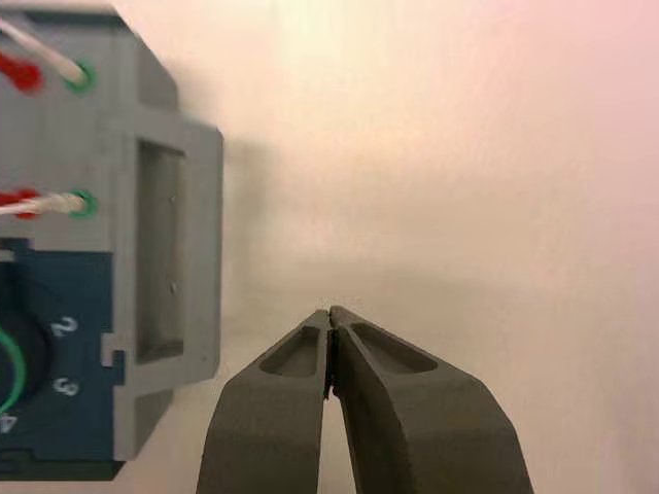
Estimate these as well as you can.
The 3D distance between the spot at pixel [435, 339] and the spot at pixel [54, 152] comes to twenty-five centimetres.
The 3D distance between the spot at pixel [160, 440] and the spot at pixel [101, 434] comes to ten centimetres.
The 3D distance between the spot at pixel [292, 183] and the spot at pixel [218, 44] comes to ten centimetres.
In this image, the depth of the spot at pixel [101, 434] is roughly twenty centimetres.
